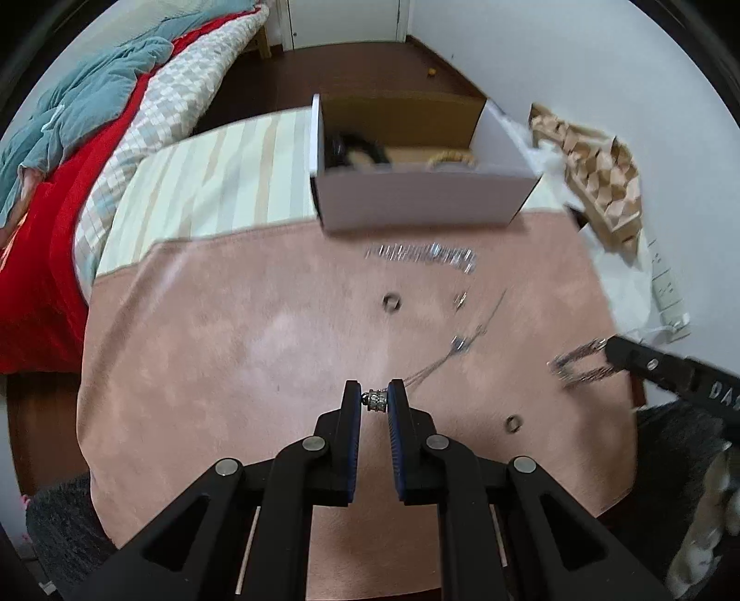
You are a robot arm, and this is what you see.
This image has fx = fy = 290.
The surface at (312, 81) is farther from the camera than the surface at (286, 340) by 907 mm.
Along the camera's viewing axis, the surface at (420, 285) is 221 mm out.
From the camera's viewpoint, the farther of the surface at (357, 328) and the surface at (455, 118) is the surface at (455, 118).
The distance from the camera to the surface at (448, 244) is 236 mm.
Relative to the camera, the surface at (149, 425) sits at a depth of 169 mm.
